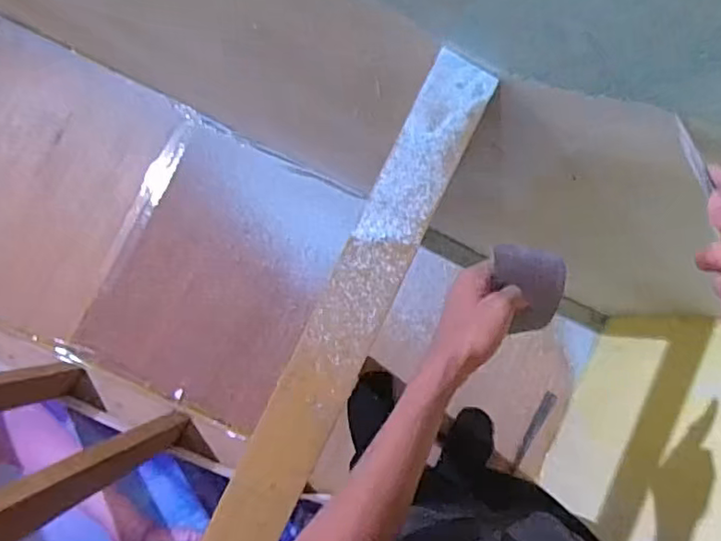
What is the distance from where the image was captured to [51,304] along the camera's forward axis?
1481 millimetres

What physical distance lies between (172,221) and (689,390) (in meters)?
1.17

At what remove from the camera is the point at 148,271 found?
1483mm

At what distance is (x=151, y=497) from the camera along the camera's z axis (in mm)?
1363

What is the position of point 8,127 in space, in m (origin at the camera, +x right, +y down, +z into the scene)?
(-0.830, -0.338, 1.495)

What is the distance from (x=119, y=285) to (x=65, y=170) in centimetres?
32.9

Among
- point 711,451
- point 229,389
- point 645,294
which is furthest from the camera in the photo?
point 229,389

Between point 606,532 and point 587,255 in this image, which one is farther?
point 587,255

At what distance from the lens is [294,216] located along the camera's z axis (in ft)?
4.76

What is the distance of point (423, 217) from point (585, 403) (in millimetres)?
1001

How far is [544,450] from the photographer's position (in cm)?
141.0

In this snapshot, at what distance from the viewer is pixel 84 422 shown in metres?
1.50

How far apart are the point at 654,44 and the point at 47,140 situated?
1.49 metres

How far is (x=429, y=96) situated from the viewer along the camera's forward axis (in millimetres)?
566

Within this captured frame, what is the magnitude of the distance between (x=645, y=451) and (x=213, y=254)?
103.0cm

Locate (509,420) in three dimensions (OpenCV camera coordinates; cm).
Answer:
(35.6, 35.9, 142.3)

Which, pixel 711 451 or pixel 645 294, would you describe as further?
pixel 645 294

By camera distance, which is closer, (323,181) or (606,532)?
(606,532)

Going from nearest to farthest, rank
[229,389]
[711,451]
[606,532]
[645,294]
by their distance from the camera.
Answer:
[711,451]
[606,532]
[645,294]
[229,389]

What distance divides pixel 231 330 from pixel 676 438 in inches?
38.71

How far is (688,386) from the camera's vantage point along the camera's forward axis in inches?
38.22

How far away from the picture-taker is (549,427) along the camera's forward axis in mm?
1418

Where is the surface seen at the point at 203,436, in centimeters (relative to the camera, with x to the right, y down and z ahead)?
(-36.0, 38.3, 142.4)
